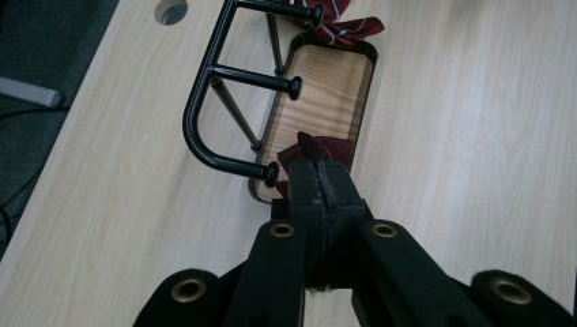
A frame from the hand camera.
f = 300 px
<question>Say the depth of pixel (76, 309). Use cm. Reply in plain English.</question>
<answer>From the viewpoint of this photo, pixel (76, 309) is 32.8 cm away.</answer>
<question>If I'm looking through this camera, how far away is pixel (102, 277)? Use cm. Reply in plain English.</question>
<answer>Pixel (102, 277) lies at roughly 33.3 cm from the camera.</answer>
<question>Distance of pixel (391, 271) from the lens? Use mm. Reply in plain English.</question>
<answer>From where the picture was taken, pixel (391, 271) is about 61 mm away.</answer>
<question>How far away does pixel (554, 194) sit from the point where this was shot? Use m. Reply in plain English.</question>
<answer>Relative to the camera, pixel (554, 194) sits at a depth of 0.297 m.</answer>
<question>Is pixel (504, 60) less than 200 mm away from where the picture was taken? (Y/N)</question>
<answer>N.</answer>
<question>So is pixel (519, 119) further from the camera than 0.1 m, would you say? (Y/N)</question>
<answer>Y.</answer>
